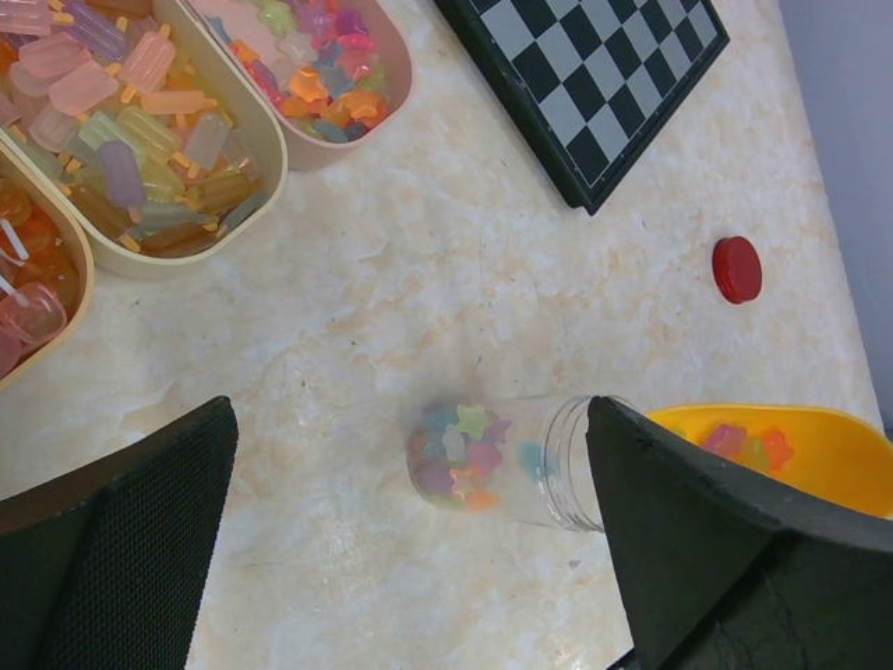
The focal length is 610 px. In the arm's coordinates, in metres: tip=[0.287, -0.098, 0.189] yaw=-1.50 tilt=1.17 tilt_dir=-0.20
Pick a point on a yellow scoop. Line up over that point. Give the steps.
Yellow scoop: at (847, 468)
Going straight down, the gripper lands at: (223, 442)
Offset right in the image ≈ 0.222 m
Offset up in the image ≈ -0.013 m
Image right, in the arm's axes = (cos(yaw), sin(yaw)) = (cos(-1.50), sin(-1.50)) = (0.071, -0.997)
Image up, in the arm's axes = (-sin(yaw), cos(yaw)) = (0.997, 0.071)
Move = offset right * image right + offset up * image up = 0.222 * (0.071, -0.997) + (-0.013) * (0.997, 0.071) = (0.003, -0.222) m
Target = tip + move = (0.287, -0.098) + (0.003, -0.222) = (0.290, -0.320) m
Length of the move = sqrt(0.003^2 + (-0.222)^2) = 0.222 m
Lined up before moving (within 0.02 m)? 0.222 >= 0.02, so no
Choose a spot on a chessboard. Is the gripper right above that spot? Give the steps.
Chessboard: at (592, 66)
Going straight down, the gripper lands at: (223, 442)
Offset right in the image ≈ 0.251 m
Offset up in the image ≈ 0.291 m
Image right, in the arm's axes = (cos(yaw), sin(yaw)) = (cos(-1.50), sin(-1.50)) = (0.071, -0.997)
Image up, in the arm's axes = (-sin(yaw), cos(yaw)) = (0.997, 0.071)
Move = offset right * image right + offset up * image up = 0.251 * (0.071, -0.997) + 0.291 * (0.997, 0.071) = (0.308, -0.230) m
Target = tip + move = (0.287, -0.098) + (0.308, -0.230) = (0.595, -0.328) m
Length of the move = sqrt(0.308^2 + (-0.230)^2) = 0.384 m
Lined up (within 0.02 m)? 0.384 >= 0.02, so no
